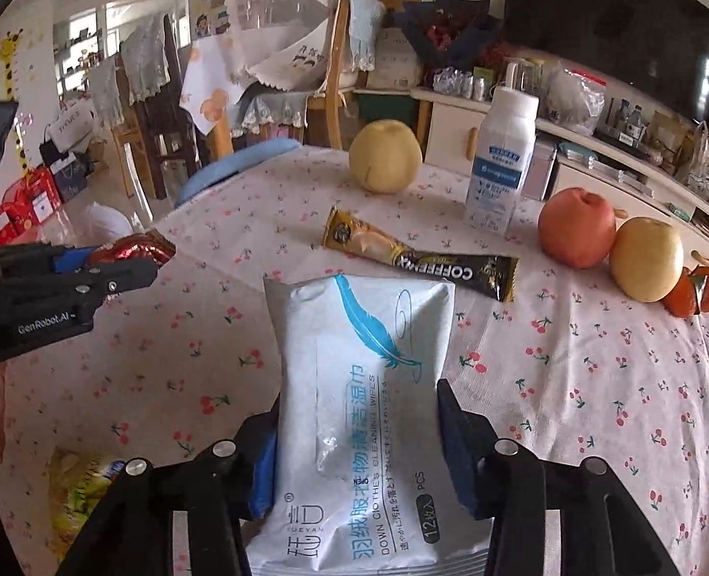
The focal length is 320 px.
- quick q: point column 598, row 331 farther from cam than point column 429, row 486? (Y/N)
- Y
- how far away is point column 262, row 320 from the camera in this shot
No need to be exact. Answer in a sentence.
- Point column 262, row 320 appears at a camera distance of 0.20 meters.
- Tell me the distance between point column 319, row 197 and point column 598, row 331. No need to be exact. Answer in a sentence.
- As the crow flies, point column 319, row 197 to point column 598, row 331 is 0.29 meters.
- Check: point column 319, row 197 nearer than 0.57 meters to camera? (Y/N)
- Y
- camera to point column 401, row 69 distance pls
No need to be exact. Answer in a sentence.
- In this image, the depth of point column 401, row 69 is roughly 1.18 meters.
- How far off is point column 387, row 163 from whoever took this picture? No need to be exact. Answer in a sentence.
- Along the camera's viewing axis, point column 387, row 163 is 0.29 meters out.
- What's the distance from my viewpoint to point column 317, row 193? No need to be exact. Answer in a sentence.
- The estimated depth of point column 317, row 193 from the camera is 0.33 meters.
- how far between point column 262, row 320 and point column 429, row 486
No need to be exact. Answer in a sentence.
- The distance from point column 262, row 320 to point column 429, row 486 is 0.15 meters.
